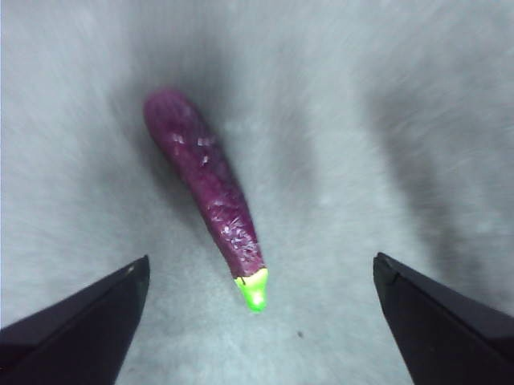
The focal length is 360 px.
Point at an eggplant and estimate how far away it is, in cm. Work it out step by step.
Pixel: (207, 188)
Edge pixels: (157, 90), (267, 283)
Size in the image = √((267 − 157)² + (283 − 90)²) = 222 px
Real size ≈ 16.0 cm
Distance = focal length × real size ÷ size in the image = 360 × 16.0 ÷ 222 = 25.9 cm
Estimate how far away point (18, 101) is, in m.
0.268
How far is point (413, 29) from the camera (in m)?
0.373
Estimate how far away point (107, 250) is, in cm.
25.9
